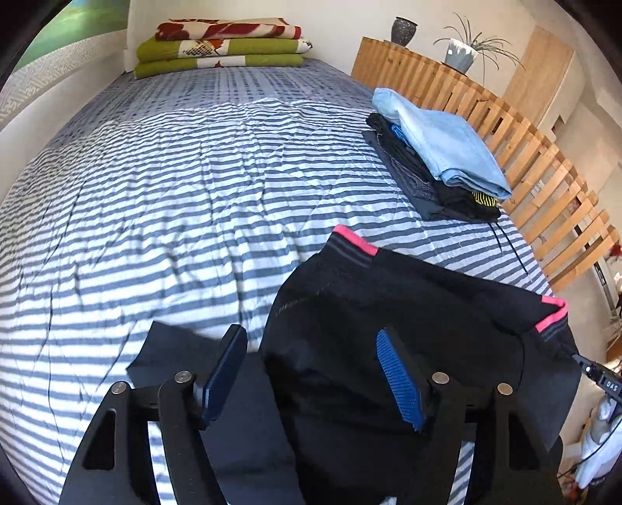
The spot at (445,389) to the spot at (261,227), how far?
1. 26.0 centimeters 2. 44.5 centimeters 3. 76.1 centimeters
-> 1
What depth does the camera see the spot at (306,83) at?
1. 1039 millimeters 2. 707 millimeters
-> 2
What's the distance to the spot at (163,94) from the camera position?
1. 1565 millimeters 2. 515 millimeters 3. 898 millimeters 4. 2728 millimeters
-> 2
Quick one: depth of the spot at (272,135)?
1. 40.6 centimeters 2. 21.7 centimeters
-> 1
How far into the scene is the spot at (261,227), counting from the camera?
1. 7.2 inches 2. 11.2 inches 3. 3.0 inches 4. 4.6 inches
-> 2
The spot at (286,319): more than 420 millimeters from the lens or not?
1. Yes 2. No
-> 2
